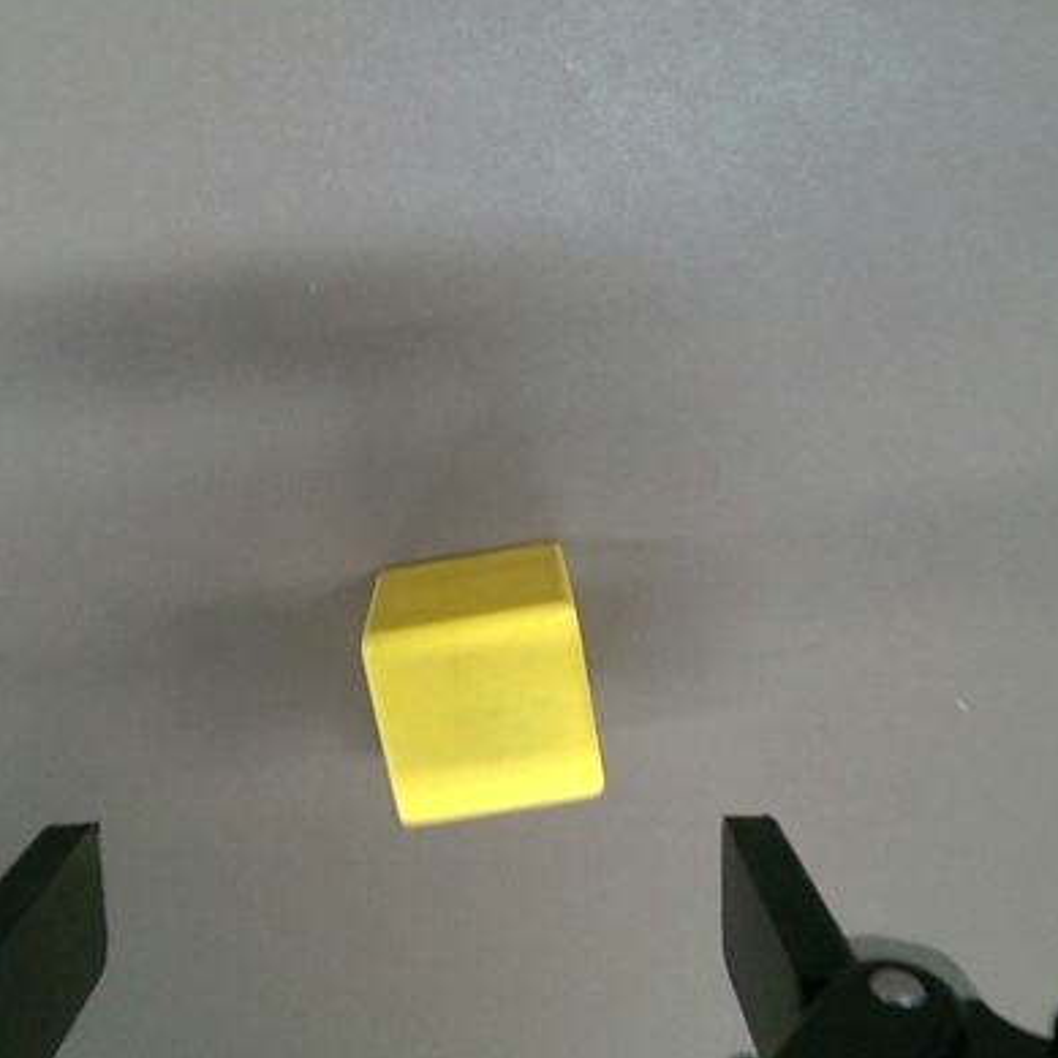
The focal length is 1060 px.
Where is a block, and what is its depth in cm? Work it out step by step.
Position in the image: (482, 684)
Opposite edges: (456, 558), (501, 813)
Apparent size = sqrt((501 - 456)**2 + (813 - 558)**2) = 259 px
Actual size ~ 6.5 cm
Depth = focal length * actual size / apparent size = 1060 * 6.5 / 259 = 26.6 cm
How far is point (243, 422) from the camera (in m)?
0.275
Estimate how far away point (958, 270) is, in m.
0.267
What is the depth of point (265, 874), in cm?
30.7
